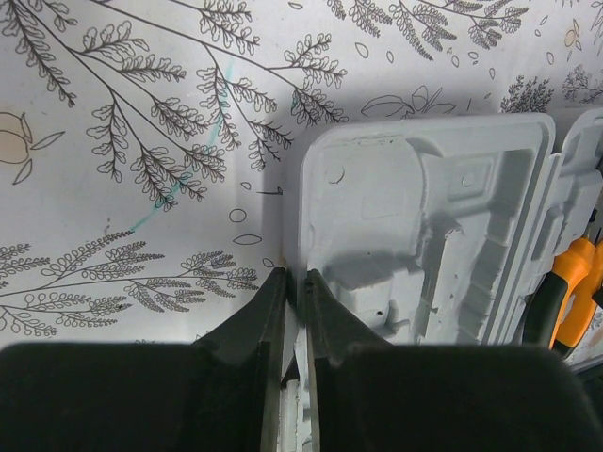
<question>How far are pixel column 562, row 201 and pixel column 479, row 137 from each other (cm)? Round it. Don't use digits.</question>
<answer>ten centimetres</answer>
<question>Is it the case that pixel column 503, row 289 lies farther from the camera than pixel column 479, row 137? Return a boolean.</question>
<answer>true</answer>
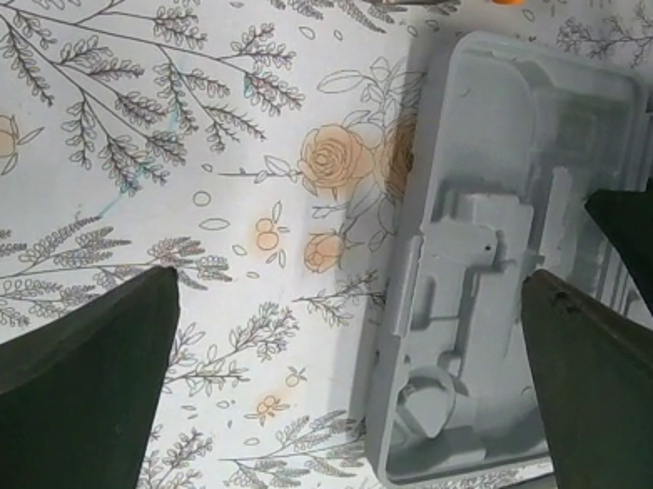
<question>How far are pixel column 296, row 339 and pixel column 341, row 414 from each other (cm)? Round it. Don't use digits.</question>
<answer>five centimetres</answer>
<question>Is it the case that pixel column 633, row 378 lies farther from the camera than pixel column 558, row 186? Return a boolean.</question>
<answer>false</answer>
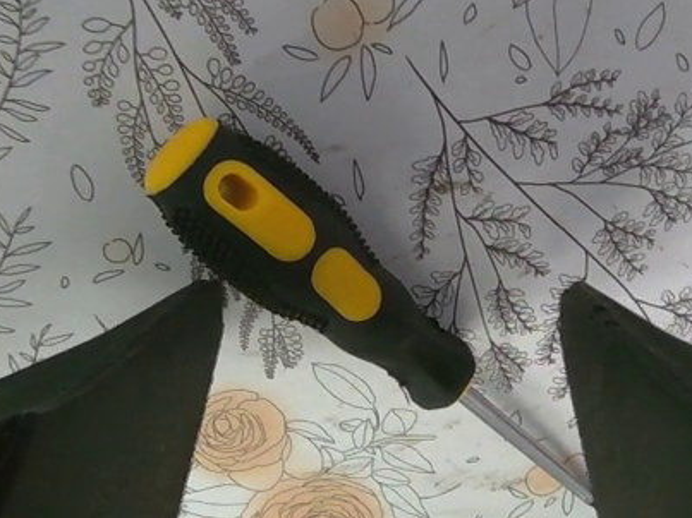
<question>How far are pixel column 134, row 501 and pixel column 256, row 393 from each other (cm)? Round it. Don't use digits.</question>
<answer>six centimetres</answer>
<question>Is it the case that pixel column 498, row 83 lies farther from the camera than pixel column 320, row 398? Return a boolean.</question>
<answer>false</answer>
